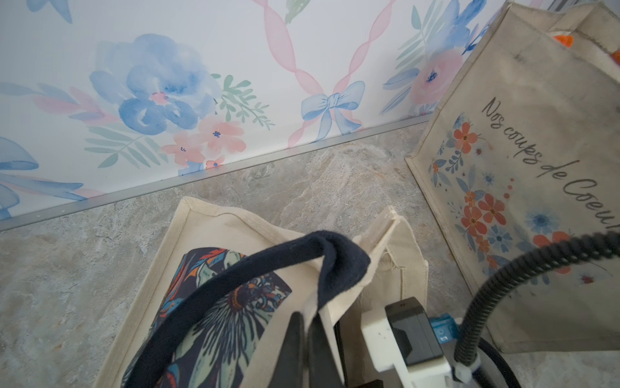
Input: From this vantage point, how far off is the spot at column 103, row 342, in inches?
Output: The depth is 11 inches.
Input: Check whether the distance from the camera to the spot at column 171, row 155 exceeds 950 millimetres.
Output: no
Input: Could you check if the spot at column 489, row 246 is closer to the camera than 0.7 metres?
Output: yes
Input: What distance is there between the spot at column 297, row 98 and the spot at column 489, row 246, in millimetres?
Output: About 379 millimetres apart.
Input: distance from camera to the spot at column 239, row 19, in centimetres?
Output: Approximately 29 centimetres.
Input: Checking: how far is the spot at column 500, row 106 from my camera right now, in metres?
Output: Somewhere near 0.26 metres.
